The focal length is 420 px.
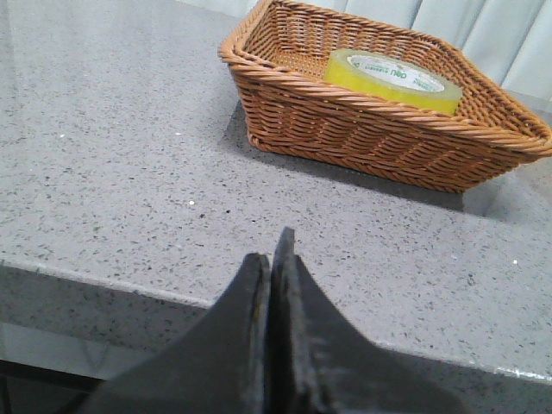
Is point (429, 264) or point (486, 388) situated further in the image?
point (429, 264)

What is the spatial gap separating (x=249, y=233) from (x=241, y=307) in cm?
14.7

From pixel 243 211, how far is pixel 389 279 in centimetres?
8.8

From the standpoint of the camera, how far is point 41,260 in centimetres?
18.0

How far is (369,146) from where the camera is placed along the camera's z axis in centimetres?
29.3

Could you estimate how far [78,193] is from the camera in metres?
0.223

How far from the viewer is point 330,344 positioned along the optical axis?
0.219 feet

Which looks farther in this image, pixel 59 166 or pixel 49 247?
pixel 59 166

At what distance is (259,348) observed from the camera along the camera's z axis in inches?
3.01

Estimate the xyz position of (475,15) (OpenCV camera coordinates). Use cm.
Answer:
(32.3, -28.1, 69.3)

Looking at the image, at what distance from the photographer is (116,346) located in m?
0.192

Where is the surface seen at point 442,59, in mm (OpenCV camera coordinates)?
(197, -153, 506)

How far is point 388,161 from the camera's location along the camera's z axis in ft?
0.997

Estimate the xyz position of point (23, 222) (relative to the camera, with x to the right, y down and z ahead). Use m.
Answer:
(-0.117, 0.016, 0.197)

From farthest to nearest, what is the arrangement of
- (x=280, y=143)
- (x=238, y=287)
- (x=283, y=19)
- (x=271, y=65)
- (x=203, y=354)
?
(x=283, y=19), (x=280, y=143), (x=271, y=65), (x=238, y=287), (x=203, y=354)

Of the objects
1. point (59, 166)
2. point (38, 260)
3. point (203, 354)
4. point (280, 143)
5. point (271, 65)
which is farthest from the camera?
point (280, 143)

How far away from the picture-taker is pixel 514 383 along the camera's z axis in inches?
7.49

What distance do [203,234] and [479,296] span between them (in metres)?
0.151

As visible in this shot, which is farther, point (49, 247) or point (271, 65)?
point (271, 65)

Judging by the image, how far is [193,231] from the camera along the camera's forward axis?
0.218 meters

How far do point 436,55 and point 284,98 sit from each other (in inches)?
13.37

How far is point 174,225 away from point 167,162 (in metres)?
0.064

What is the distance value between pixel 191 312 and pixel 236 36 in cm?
21.2
